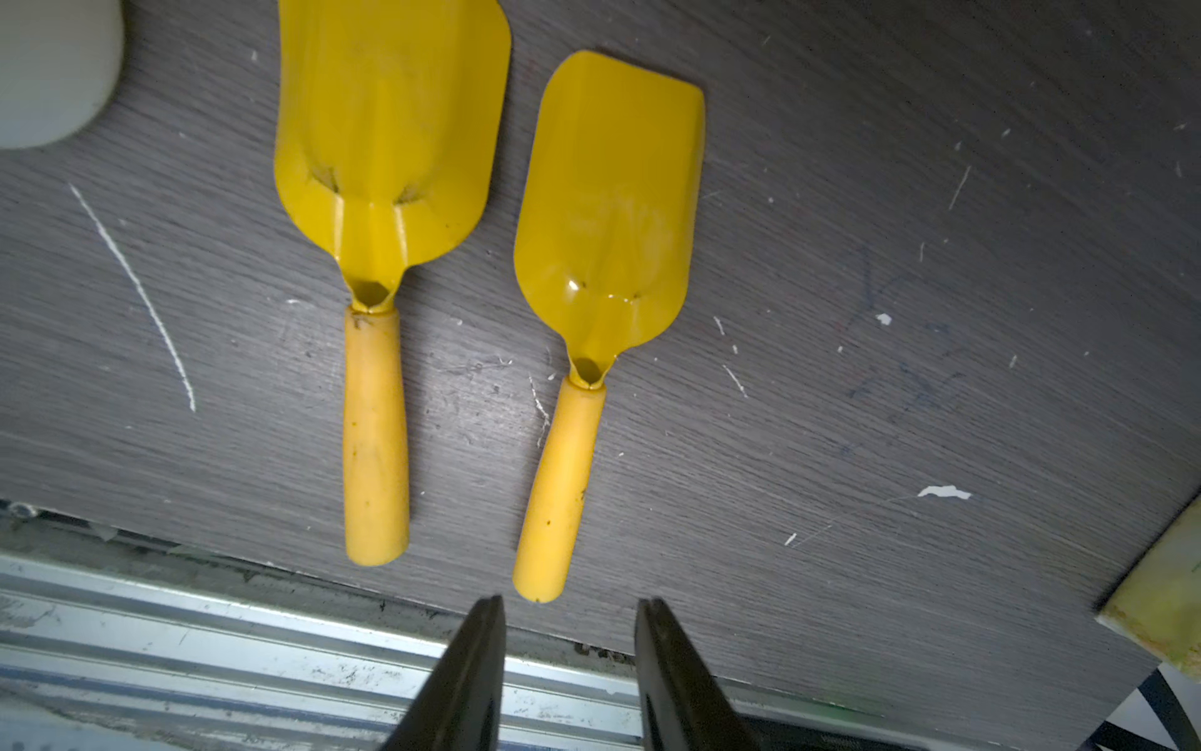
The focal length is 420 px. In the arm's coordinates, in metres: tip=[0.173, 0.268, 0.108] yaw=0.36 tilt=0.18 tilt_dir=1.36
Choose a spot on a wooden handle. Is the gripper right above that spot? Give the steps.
Wooden handle: at (373, 434)
Going straight down, the gripper lands at: (568, 465)
Error right in the picture ≈ -0.068 m
Error up in the picture ≈ 0.014 m
Picture right, in the arm's axes = (cos(yaw), sin(yaw)) = (cos(0.36), sin(0.36)) = (0.936, 0.352)
Picture up, in the arm's axes = (-sin(yaw), cos(yaw)) = (-0.352, 0.936)
Move = error right × picture right + error up × picture up = -0.068 × (0.936, 0.352) + 0.014 × (-0.352, 0.936) = (-0.069, -0.011) m
New position = tip + move = (0.173, 0.268) + (-0.069, -0.011) = (0.104, 0.257) m
Distance to move = √((-0.069)² + (-0.011)²) = 0.070 m
Lined up (within 0.02 m)? 0.070 ≥ 0.02, so no
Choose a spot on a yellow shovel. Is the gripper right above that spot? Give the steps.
Yellow shovel: at (602, 256)
Going straight down, the gripper lands at: (568, 465)
Error right in the picture ≈ 0.012 m
Error up in the picture ≈ 0.070 m
Picture right, in the arm's axes = (cos(yaw), sin(yaw)) = (cos(0.36), sin(0.36)) = (0.936, 0.352)
Picture up, in the arm's axes = (-sin(yaw), cos(yaw)) = (-0.352, 0.936)
Move = error right × picture right + error up × picture up = 0.012 × (0.936, 0.352) + 0.070 × (-0.352, 0.936) = (-0.013, 0.070) m
New position = tip + move = (0.173, 0.268) + (-0.013, 0.070) = (0.160, 0.338) m
Distance to move = √((-0.013)² + 0.070²) = 0.071 m
Lined up (within 0.02 m)? 0.071 ≥ 0.02, so no
